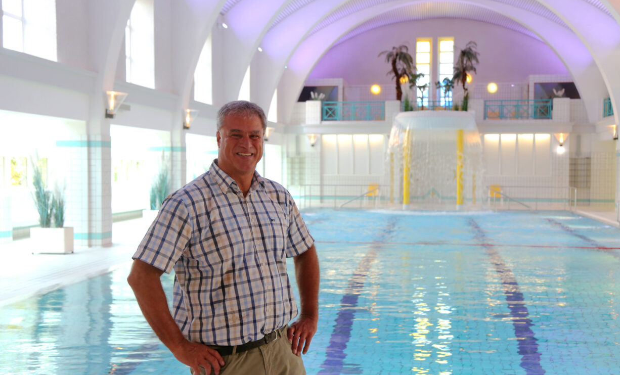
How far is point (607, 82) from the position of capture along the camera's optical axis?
17.9m

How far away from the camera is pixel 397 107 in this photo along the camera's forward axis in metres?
23.2

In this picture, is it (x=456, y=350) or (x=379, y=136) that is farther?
(x=379, y=136)

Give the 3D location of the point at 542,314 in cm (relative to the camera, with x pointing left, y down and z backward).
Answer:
(-222, 121, -592)

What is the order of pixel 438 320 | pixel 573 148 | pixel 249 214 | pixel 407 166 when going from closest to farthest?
pixel 249 214 → pixel 438 320 → pixel 407 166 → pixel 573 148

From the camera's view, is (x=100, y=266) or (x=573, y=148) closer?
(x=100, y=266)

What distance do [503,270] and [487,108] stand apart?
643 inches

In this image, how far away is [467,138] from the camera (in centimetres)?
1839

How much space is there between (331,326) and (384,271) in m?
2.98

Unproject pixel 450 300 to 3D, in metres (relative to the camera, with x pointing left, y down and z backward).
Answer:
(-1.48, 1.19, -6.55)

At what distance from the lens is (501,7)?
2202 cm

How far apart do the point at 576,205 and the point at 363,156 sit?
309 inches

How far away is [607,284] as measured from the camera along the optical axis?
24.4ft

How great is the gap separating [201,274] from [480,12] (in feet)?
81.8

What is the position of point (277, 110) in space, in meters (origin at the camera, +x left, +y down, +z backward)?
(1.20, -2.87, -23.26)

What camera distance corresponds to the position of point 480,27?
26.0 m

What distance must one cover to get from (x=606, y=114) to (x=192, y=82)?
47.1ft

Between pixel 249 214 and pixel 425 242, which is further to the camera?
pixel 425 242

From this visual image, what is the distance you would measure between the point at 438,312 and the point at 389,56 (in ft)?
62.9

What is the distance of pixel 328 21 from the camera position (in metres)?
22.9

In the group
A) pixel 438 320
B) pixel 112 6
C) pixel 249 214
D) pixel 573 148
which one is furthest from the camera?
pixel 573 148

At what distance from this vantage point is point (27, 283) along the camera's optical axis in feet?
23.9

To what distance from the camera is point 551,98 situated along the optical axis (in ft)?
76.0
